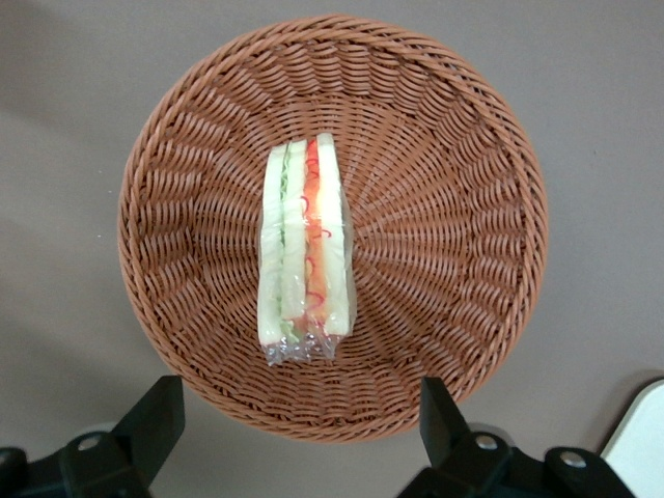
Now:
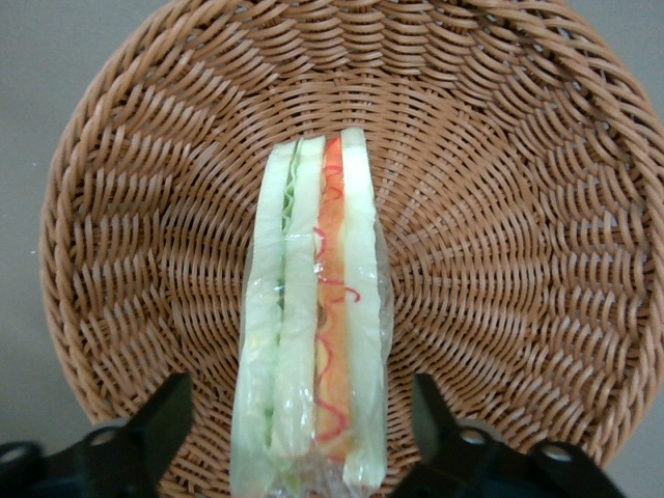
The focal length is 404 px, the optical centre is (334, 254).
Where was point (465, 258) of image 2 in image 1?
[409, 219]
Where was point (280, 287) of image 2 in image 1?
[281, 232]
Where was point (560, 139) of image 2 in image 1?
[463, 133]
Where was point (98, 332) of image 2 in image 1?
[156, 283]
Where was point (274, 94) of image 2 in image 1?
[270, 113]
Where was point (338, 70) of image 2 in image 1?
[313, 94]
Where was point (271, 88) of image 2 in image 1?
[268, 109]
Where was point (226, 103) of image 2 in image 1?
[237, 120]
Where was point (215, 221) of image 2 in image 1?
[232, 203]
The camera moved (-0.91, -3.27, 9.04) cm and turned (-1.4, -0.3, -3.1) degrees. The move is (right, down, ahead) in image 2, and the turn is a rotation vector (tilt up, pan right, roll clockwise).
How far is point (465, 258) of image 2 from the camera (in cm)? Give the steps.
Same point in image 1: (409, 219)
Lens distortion: small
Corrected for the turn = (409, 219) rotated by (1.4, 0.3, 3.1) degrees = (413, 213)
Disparity in x = 413 - 465 = -52 px
Pixels from centre = 413 - 334 = 79 px
Depth = (focal length × move right - pixels from centre × move ahead) / disparity = (404 × (-0.91) - 79 × 9.04) / (-52) = (-367.64 - 714.16) / (-52) = -1081.8 / (-52) = 20.8 cm
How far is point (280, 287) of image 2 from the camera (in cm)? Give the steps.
Same point in image 1: (281, 232)
Lens distortion: small
Corrected for the turn = (281, 232) rotated by (1.4, 0.3, 3.1) degrees = (285, 219)
Disparity in y = 219 - 287 = -68 px
Pixels from centre = 219 - 254 = -35 px
Depth = (focal length × move down - pixels from centre × move ahead) / disparity = (404 × (-3.27) - (-35) × 9.04) / (-68) = (-1321.08 - (-316.4)) / (-68) = -1004.68 / (-68) = 14.8 cm
